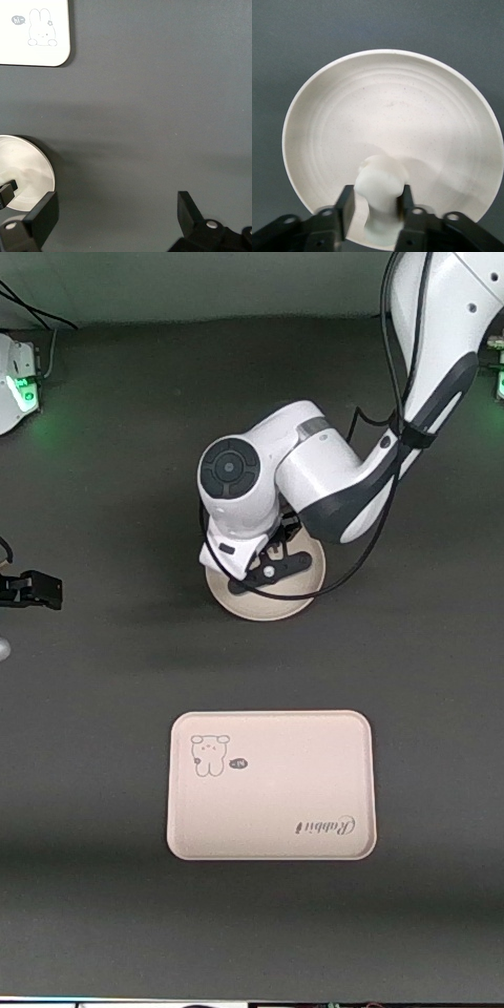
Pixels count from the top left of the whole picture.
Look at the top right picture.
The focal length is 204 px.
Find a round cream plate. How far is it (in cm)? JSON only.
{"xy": [394, 105], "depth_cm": 18.9}
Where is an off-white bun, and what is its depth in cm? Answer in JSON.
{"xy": [378, 183], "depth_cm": 14.1}
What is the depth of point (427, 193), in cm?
21.2
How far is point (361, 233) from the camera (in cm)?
21.3
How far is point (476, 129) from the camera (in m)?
0.17
